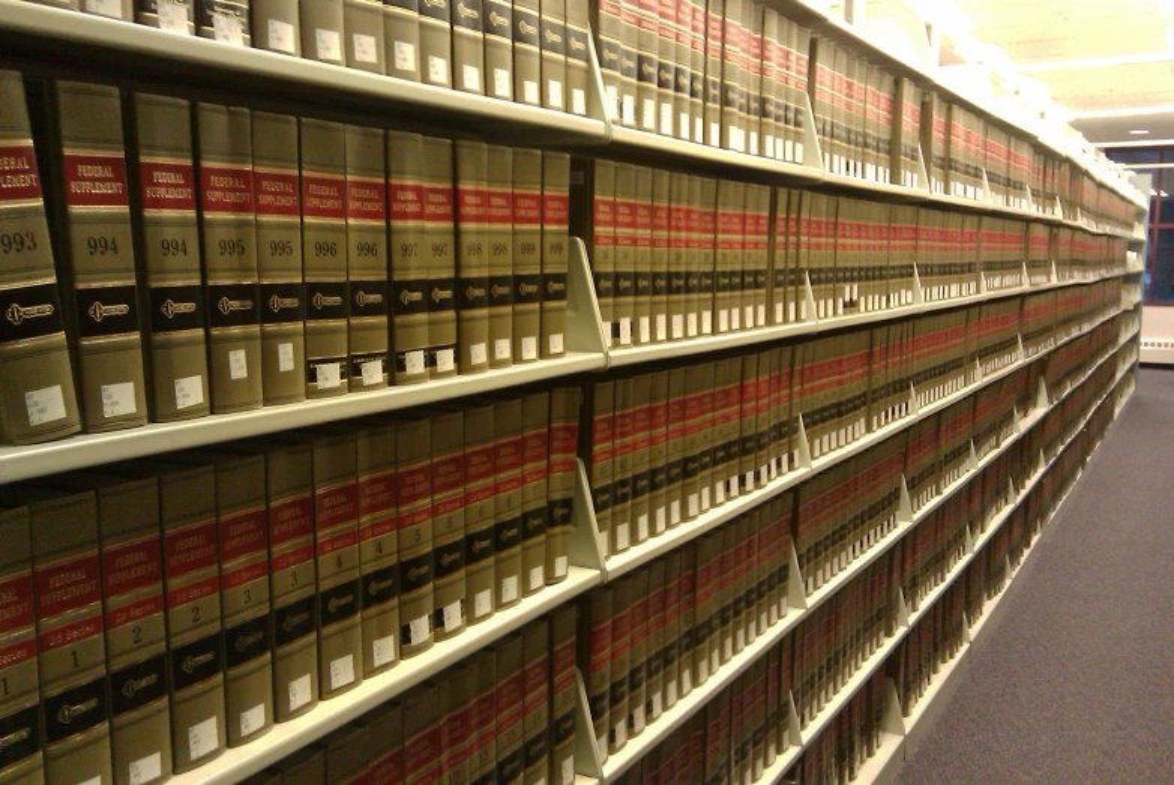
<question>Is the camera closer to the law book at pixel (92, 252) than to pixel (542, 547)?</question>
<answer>yes</answer>
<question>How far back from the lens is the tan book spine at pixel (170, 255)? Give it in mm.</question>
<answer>952 mm</answer>
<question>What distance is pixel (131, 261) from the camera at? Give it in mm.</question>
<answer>925 mm</answer>
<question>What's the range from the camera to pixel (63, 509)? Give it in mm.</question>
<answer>911 mm</answer>
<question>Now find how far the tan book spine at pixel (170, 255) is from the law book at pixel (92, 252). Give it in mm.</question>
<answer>66 mm</answer>
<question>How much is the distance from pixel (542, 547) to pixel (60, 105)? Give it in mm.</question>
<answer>722 mm</answer>
